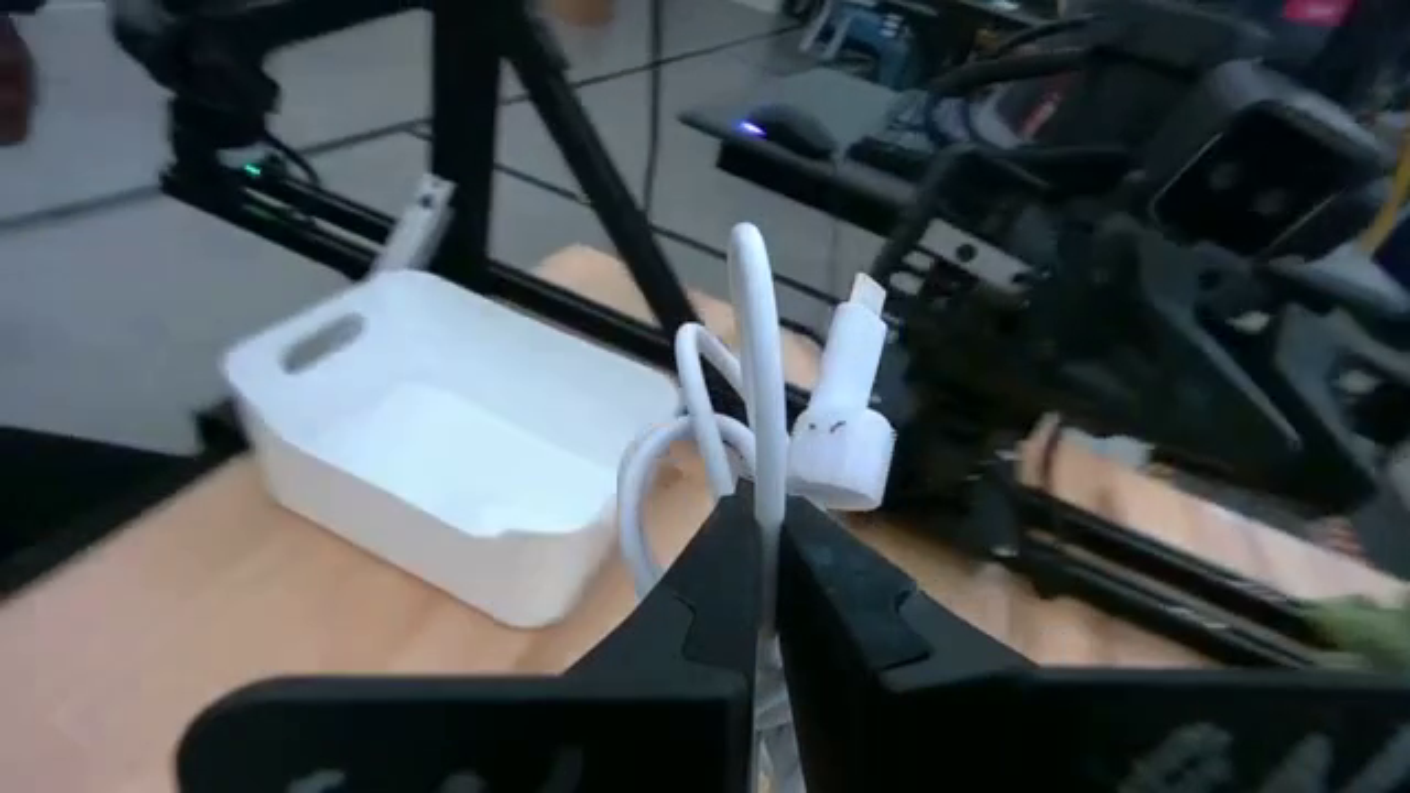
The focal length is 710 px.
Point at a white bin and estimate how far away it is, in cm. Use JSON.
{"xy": [443, 419], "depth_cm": 43.2}
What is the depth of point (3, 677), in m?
0.274
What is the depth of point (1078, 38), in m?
0.281
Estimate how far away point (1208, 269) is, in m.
0.221
